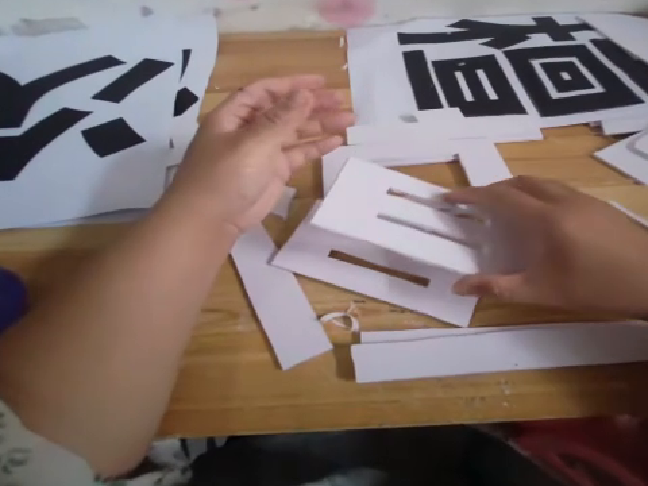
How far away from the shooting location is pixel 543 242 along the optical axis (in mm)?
217

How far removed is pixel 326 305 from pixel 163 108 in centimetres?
32.7

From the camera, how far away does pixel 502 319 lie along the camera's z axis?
0.276m

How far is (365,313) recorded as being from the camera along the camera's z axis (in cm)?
29.2

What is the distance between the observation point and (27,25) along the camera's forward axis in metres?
0.536

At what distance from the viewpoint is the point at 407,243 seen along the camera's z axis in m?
0.246

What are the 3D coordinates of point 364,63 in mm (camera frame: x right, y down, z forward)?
(47, -283, 467)

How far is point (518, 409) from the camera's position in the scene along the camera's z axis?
0.252 m

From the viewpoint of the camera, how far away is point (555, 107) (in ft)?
1.268

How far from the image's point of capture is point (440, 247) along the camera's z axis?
0.248 m

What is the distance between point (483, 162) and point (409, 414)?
25.1 cm

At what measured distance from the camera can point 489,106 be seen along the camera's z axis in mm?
399

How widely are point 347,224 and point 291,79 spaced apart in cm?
12.5

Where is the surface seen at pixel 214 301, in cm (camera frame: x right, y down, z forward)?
(-7.3, 5.1, 31.6)

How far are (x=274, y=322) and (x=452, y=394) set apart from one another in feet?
0.393

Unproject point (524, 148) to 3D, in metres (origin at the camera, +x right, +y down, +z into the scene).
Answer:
(0.184, -0.114, 0.362)

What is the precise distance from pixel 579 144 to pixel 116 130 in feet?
1.463
